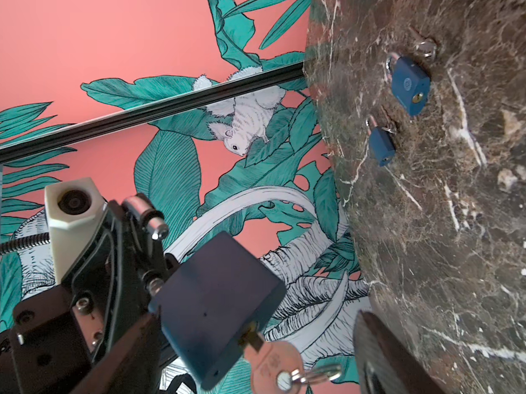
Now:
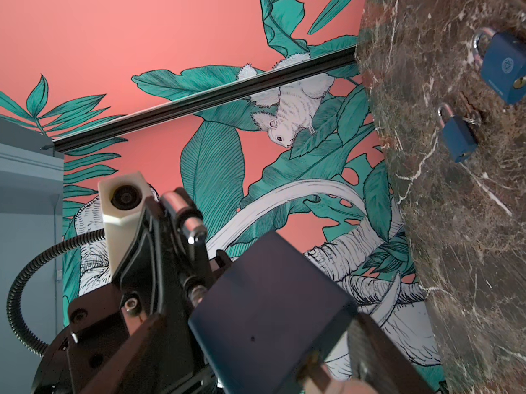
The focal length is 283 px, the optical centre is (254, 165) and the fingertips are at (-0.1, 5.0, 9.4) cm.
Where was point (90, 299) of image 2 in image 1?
[37, 301]
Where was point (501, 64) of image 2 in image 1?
[403, 83]
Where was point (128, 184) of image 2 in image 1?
[77, 189]
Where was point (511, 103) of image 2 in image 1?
[414, 115]
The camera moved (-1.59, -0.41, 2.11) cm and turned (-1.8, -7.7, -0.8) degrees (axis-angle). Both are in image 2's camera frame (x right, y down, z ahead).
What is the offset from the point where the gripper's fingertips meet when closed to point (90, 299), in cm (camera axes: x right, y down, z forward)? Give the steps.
Same point in image 1: (37, 301)
Lens distortion: small
Corrected for the turn = (37, 301) rotated by (1.8, 7.7, 0.8) degrees = (93, 277)
Shift in y = 277 - 299 = -22 px
Pixels from centre = 277 - 165 = 112 px
Depth = (focal length * move down - pixels from centre * move ahead) / shift = (283 * (-0.41) - 112 * 2.11) / (-22) = (-116.03 - 236.32) / (-22) = -352.35 / (-22) = 16.0 cm
Right of the camera: about -9.3 cm
Down from the camera: about 7.1 cm
From the fingertips = (right, down, depth) - fingertips = (-9.3, 7.1, 16.0) - (-0.1, 5.0, 9.4) = (-9.2, 2.1, 6.6) cm
Between the fingers? no
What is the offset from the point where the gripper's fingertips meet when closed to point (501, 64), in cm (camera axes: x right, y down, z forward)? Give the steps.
Same point in image 1: (403, 83)
Lens distortion: small
Corrected for the turn = (403, 83) rotated by (1.8, 7.7, 0.8) degrees = (459, 68)
Shift in x = 459 - 501 = -42 px
Pixels from centre = 459 - 254 = 205 px
Depth = (focal length * move right - pixels from centre * move ahead) / shift = (283 * (-1.59) - 205 * 2.11) / (-42) = (-449.97 - 432.55) / (-42) = -882.52 / (-42) = 21.0 cm
Right of the camera: about 18.4 cm
Down from the camera: about -7.1 cm
From the fingertips = (right, down, depth) - fingertips = (18.4, -7.1, 21.0) - (-0.1, 5.0, 9.4) = (18.5, -12.1, 11.6) cm
Between the fingers? no
